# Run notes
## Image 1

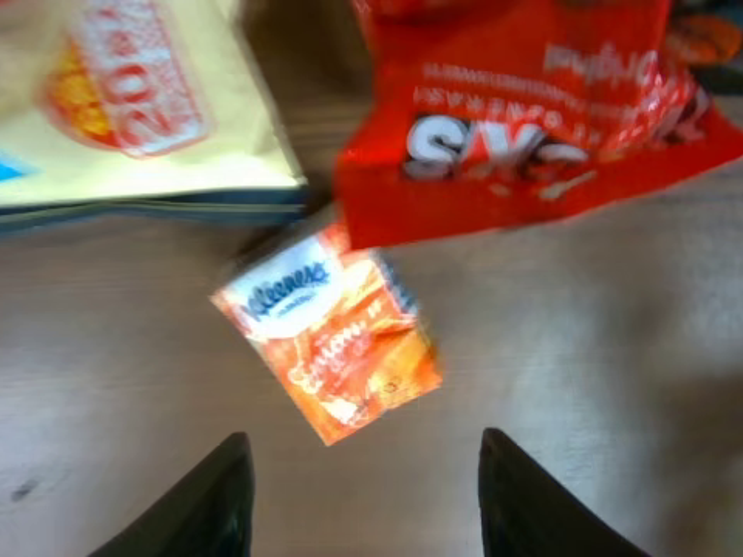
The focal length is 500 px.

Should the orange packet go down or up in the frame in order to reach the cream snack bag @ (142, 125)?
Up
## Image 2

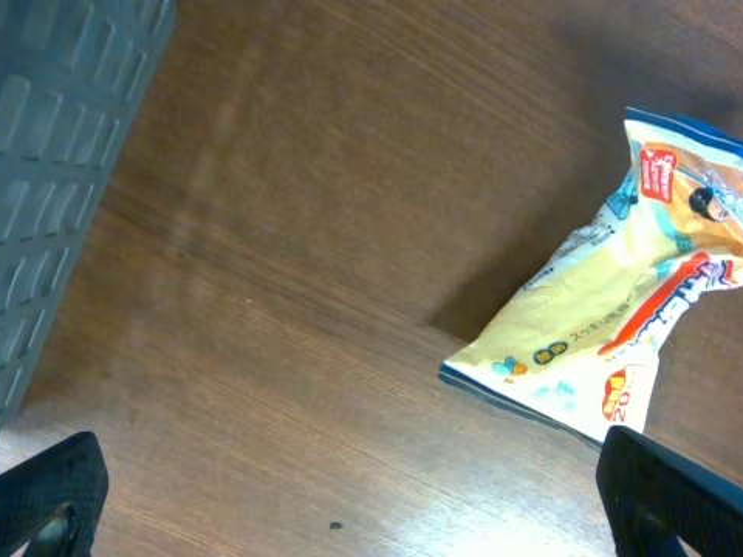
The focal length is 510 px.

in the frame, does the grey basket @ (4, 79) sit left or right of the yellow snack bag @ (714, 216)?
Left
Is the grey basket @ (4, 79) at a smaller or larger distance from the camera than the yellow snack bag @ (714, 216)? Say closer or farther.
Closer
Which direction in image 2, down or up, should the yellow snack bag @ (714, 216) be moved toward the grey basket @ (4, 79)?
Up
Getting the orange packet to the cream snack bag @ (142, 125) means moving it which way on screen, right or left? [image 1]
Left
